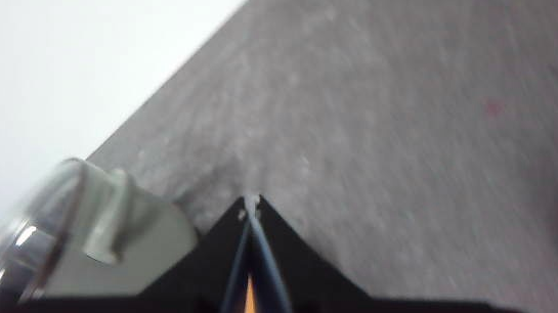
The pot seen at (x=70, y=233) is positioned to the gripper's left.
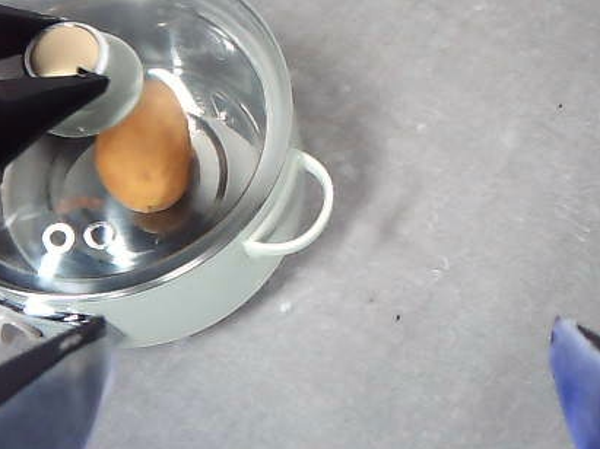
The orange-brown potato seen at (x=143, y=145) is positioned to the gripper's left.
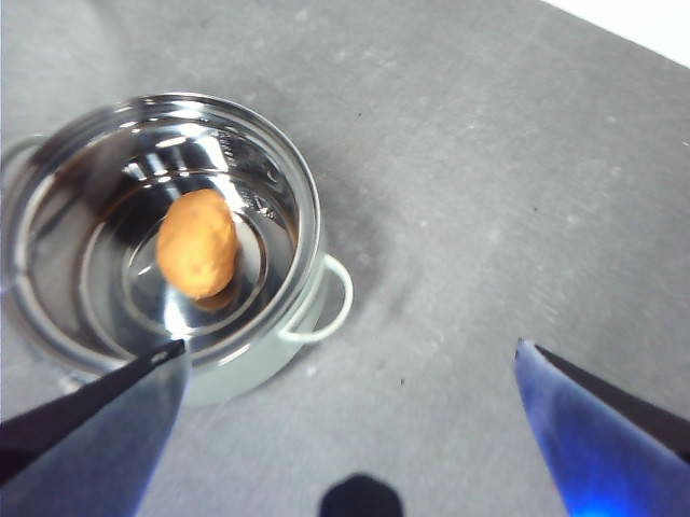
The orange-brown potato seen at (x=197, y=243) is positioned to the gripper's left.
